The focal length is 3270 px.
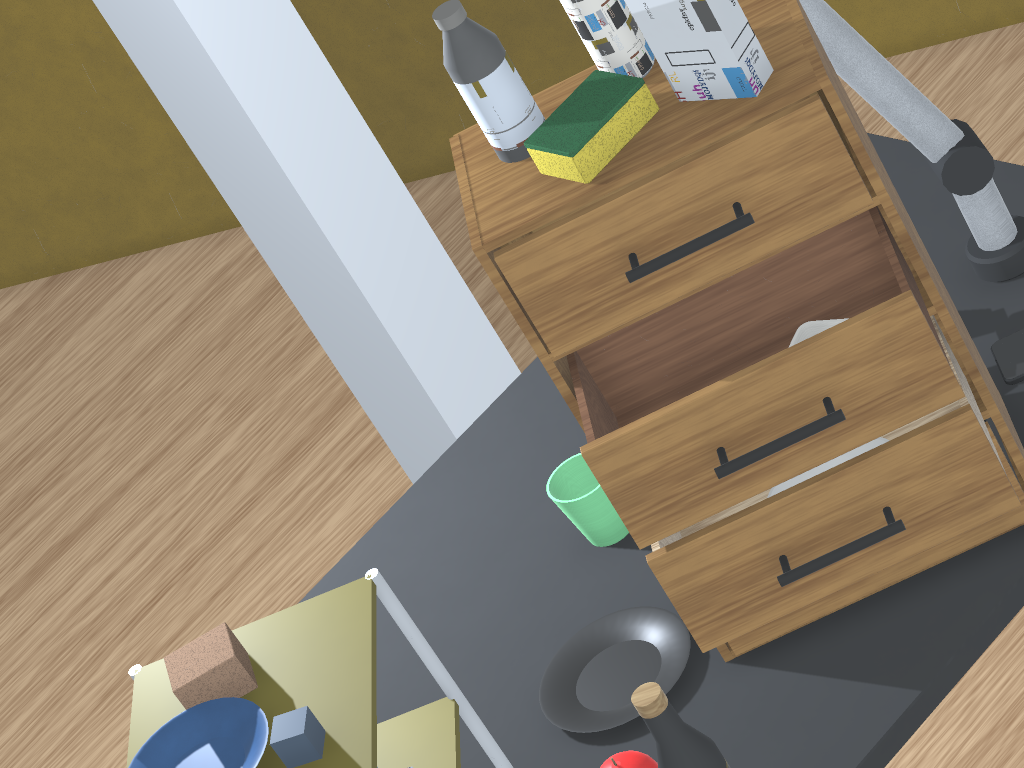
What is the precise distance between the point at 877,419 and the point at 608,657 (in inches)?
21.76

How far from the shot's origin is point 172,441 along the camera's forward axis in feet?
19.65

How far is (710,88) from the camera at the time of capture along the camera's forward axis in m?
3.04

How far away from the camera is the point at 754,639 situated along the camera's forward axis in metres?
3.34

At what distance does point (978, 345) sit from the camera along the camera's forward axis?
11.679ft

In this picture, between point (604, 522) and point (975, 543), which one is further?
point (604, 522)

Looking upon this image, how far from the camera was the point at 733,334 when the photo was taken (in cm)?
320.7

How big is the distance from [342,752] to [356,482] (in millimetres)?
2675

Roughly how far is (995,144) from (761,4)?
2.42 metres

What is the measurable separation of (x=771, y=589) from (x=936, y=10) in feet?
9.21

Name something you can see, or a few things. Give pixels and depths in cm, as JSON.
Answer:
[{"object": "cube", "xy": [297, 737], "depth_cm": 294.3}, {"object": "plate", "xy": [613, 668], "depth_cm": 343.5}]

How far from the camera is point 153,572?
5.70 m

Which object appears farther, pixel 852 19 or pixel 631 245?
pixel 852 19

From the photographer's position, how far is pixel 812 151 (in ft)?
9.91

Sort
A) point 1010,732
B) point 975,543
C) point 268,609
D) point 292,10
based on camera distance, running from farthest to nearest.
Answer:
point 268,609 > point 292,10 > point 1010,732 > point 975,543

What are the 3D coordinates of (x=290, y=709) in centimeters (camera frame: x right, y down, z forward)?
(-20.6, 30.2, 303.4)

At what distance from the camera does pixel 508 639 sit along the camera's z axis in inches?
140.10

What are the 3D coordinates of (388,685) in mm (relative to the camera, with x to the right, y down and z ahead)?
(-136, 332, 3596)
